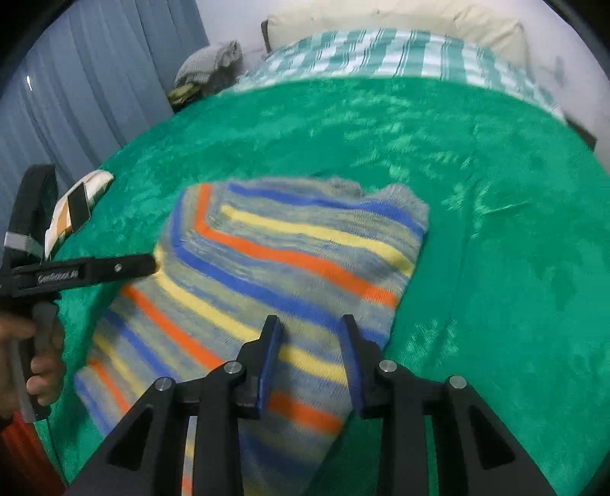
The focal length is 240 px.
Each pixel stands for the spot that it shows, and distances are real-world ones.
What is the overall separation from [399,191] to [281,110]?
38.1cm

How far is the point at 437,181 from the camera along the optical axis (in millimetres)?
177

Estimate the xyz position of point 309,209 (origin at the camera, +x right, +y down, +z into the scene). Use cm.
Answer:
(0.1, -3.9, 17.0)

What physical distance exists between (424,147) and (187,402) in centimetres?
28.8

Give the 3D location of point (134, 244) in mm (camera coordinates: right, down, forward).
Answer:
(-214, -21, 232)

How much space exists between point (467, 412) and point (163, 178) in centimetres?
45.3

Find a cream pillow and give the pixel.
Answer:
(400, 19)

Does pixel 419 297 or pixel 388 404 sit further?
pixel 419 297

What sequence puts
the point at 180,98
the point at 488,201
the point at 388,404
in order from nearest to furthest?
the point at 388,404 → the point at 488,201 → the point at 180,98

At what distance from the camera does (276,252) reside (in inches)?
5.87

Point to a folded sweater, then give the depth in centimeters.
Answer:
(289, 275), 13.3 centimeters

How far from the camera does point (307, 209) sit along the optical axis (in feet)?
0.558

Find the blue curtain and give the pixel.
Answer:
(76, 95)

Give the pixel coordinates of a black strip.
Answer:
(76, 206)

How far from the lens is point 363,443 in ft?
0.281

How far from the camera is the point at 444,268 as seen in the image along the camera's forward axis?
0.129 meters

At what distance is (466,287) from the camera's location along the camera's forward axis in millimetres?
118

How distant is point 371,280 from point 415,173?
0.423 feet

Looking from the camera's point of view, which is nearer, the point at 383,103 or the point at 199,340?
the point at 199,340

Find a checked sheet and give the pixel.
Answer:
(381, 53)

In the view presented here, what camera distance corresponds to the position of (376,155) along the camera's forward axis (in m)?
0.218

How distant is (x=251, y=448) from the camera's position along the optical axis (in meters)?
0.083
